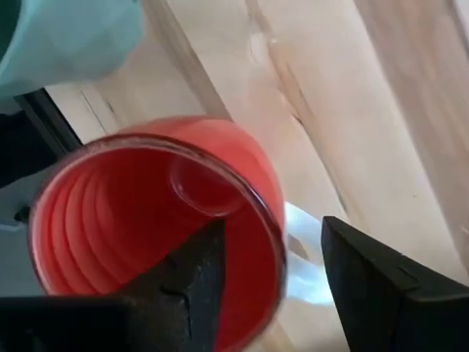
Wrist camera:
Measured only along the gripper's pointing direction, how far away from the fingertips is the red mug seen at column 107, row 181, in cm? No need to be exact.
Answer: 2 cm
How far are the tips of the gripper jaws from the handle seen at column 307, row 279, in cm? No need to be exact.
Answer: 3 cm
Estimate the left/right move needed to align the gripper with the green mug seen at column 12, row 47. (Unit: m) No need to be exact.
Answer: 0.08 m to the left
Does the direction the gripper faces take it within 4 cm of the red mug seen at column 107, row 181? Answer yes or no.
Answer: no
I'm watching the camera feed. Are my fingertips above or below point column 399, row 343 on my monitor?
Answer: above
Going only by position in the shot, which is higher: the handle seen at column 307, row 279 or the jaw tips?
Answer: the jaw tips
